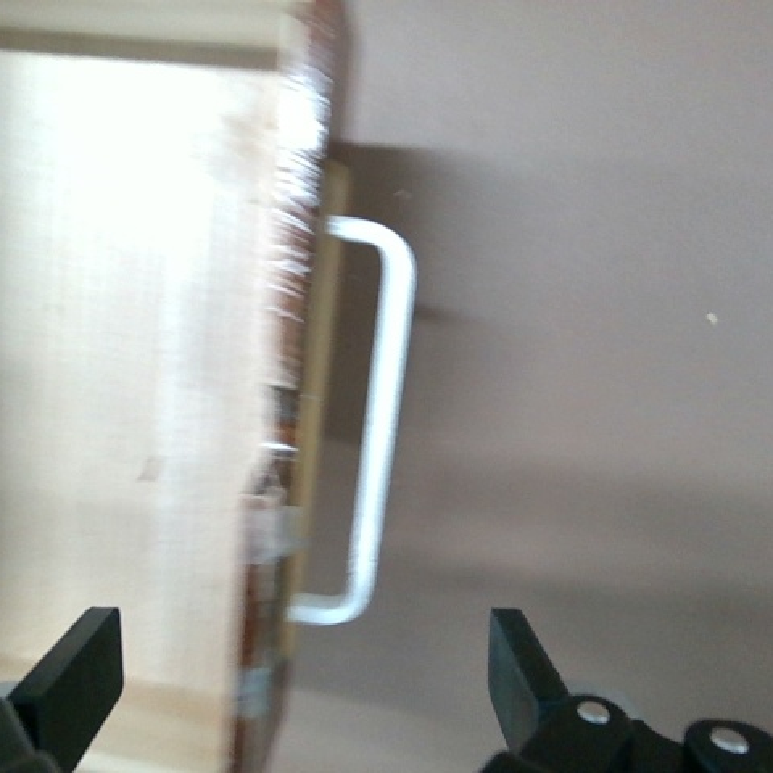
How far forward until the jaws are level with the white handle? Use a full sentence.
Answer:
For the fingertips to be even with the white handle, the arm must advance 0.094 metres.
